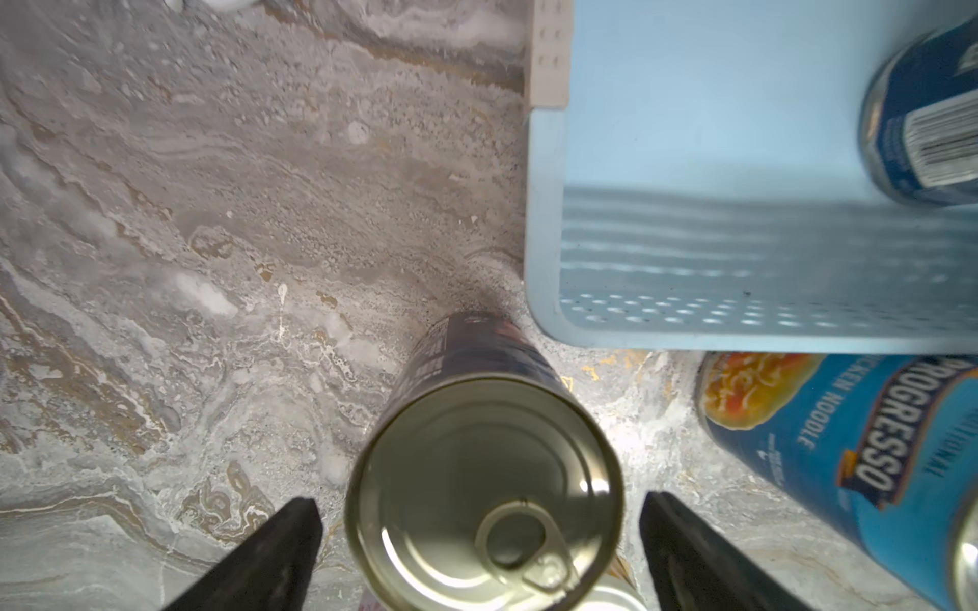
[INFO] range to the light blue basket seen at (714, 232) from gripper tips: 181 mm
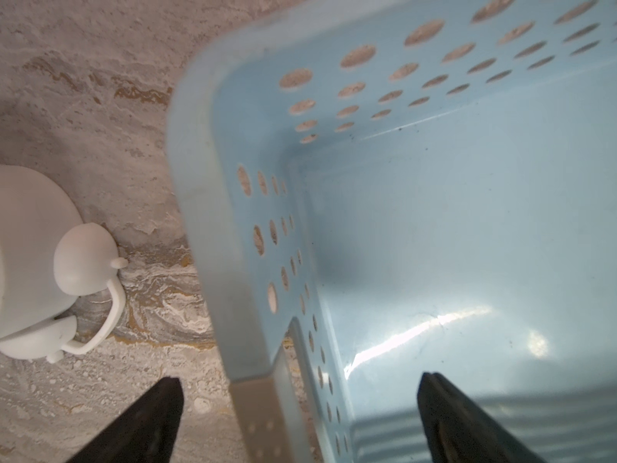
[INFO] range to the light blue basket seen at (452, 227) from gripper tips: 97 mm
